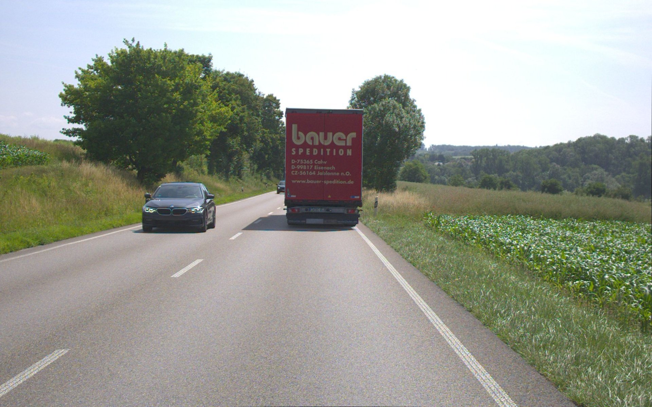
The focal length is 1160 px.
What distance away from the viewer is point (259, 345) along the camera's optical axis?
35.4ft

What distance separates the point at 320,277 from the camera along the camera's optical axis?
60.1 ft

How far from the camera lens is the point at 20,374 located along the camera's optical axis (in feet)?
29.6

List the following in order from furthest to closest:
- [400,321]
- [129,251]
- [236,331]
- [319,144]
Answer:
[319,144], [129,251], [400,321], [236,331]

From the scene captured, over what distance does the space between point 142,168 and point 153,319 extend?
5636cm

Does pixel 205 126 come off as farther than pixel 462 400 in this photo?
Yes

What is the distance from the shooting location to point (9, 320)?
1256 cm

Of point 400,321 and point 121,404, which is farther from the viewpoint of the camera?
point 400,321

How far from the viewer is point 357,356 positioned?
10092mm

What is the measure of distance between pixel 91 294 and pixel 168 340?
4477 millimetres

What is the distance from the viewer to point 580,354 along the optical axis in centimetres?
987

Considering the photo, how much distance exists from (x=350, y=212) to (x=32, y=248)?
1678cm

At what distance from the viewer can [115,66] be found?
65.5 m

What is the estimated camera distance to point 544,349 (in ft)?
33.9

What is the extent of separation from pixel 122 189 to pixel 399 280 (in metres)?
36.9

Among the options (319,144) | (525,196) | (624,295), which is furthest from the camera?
(525,196)

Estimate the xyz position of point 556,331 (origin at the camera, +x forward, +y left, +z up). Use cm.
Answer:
(1121, -224, -127)

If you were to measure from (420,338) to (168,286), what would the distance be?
6.05 m

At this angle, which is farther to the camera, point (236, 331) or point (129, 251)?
point (129, 251)

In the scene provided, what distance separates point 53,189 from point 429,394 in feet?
120

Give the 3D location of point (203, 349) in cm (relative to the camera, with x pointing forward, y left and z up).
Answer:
(1043, 108, -134)

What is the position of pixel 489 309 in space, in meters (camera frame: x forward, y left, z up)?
(13.37, -1.90, -1.26)

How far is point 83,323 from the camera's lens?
12244mm
